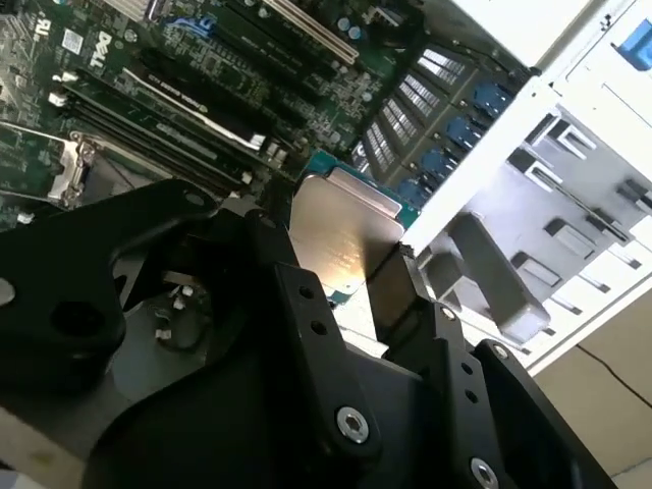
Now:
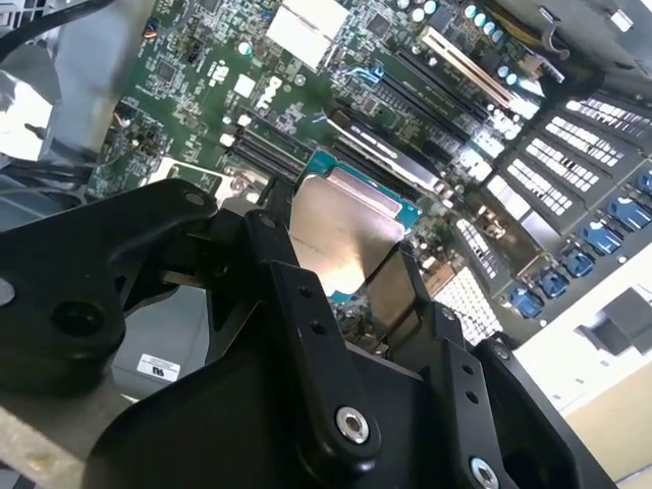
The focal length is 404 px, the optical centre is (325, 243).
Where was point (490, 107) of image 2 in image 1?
[335, 64]
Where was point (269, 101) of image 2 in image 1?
[102, 59]
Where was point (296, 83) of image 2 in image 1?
[128, 38]
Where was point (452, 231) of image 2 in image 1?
hidden
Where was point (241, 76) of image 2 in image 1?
[67, 31]
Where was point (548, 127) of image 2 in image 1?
[402, 87]
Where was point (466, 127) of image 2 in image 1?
[319, 88]
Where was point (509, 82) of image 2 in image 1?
[352, 35]
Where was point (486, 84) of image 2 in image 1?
[325, 38]
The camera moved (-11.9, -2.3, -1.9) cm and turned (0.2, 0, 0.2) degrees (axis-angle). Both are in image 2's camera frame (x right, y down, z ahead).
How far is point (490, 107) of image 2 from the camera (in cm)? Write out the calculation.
In image 1: (335, 64)
Lens distortion: small
Corrected for the turn = (335, 64) rotated by (-0.2, 0, -0.2) degrees = (334, 66)
Parallax in x = 334 - 490 = -156 px
Pixels from centre = 334 - 325 = 9 px
Depth = (focal length · move right - pixels from centre · move ahead) / parallax = (404 · (-11.9) - 9 · (-1.9)) / (-156) = (-4807.6 - (-17.1)) / (-156) = -4790.5 / (-156) = 30.7 cm
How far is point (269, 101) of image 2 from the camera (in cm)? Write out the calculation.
In image 1: (102, 59)
Lens distortion: small
Corrected for the turn = (102, 59) rotated by (-0.2, 0, -0.2) degrees = (102, 61)
Parallax in x = 102 - 269 = -167 px
Pixels from centre = 102 - 325 = -223 px
Depth = (focal length · move right - pixels from centre · move ahead) / parallax = (404 · (-11.9) - (-223) · (-1.9)) / (-167) = (-4807.6 - 423.7) / (-167) = -5231.3 / (-167) = 31.3 cm
